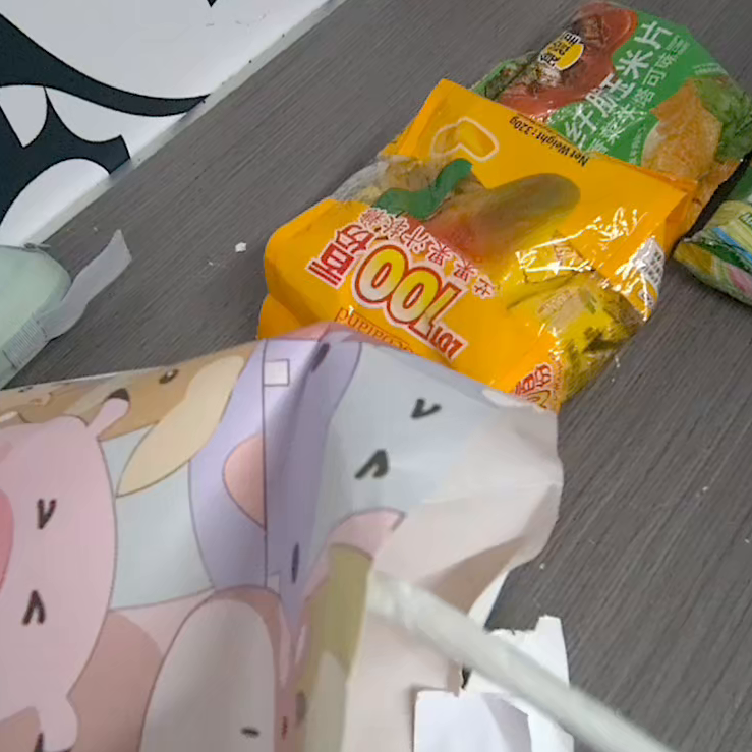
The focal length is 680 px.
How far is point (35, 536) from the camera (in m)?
0.152
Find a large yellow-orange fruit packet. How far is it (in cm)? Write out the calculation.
Pixel: (484, 249)
Opposite edges: (322, 201), (659, 284)
Size in the image = sqrt((659 - 322)^2 + (284 - 201)^2) = 347 px
True size ≈ 15.2 cm
Depth = focal length * true size / size in the image = 680 * 15.2 / 347 = 29.8 cm
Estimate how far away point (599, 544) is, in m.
0.289
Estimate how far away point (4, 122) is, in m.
0.410
